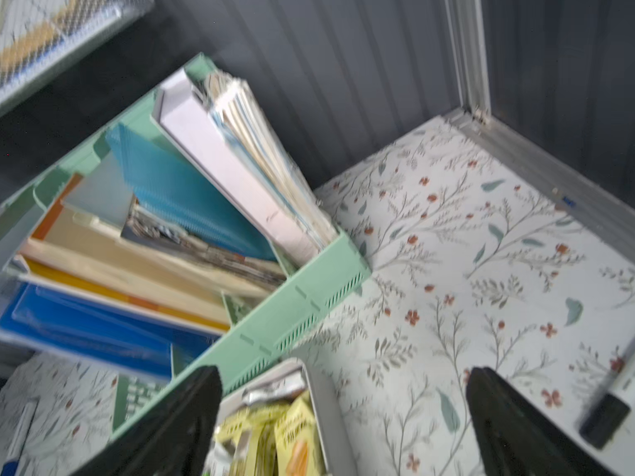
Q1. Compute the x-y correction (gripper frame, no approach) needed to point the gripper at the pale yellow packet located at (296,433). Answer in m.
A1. Move 0.047 m left and 0.189 m down.

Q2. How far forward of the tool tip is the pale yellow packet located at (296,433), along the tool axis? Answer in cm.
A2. 8.5 cm from the fingertips.

